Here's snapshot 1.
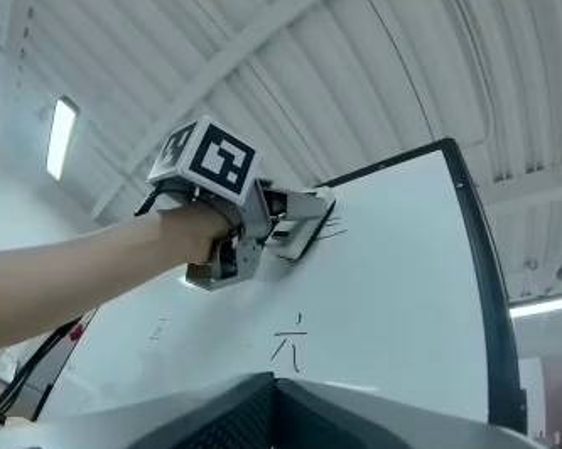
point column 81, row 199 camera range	275 centimeters
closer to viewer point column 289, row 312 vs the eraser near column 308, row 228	point column 289, row 312
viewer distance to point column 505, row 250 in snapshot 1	181 centimeters
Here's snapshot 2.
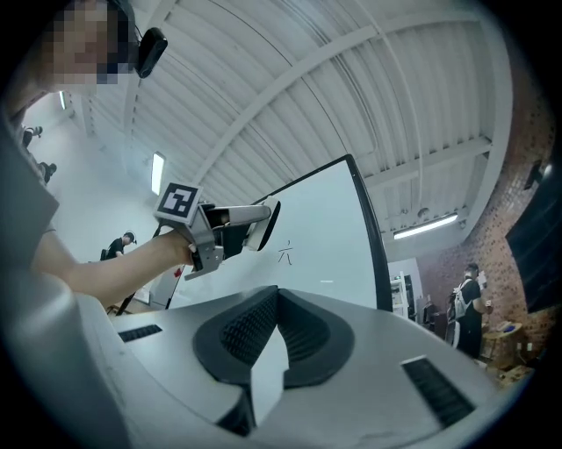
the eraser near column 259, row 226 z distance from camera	25 centimeters
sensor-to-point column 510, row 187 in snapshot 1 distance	138 centimeters
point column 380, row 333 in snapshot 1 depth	19 centimeters
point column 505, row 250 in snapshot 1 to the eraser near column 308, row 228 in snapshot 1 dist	245 centimeters
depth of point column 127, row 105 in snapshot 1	169 centimeters
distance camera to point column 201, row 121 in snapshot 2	120 centimeters
